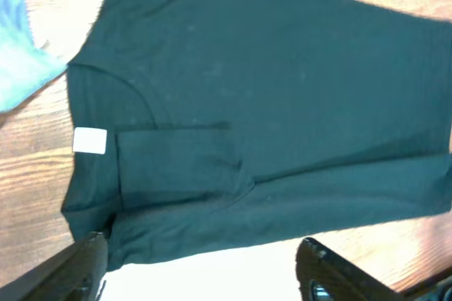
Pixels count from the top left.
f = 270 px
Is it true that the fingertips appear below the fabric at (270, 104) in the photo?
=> Yes
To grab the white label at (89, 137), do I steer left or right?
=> Left
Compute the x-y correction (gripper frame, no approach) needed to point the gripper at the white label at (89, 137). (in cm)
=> Left: 13.2 cm, then down: 5.2 cm
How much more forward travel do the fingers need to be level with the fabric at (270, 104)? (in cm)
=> 30.6 cm
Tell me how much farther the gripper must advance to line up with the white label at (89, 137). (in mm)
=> 218 mm
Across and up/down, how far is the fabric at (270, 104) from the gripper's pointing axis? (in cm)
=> Right: 9.5 cm, then down: 3.8 cm
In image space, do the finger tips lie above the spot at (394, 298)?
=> Yes
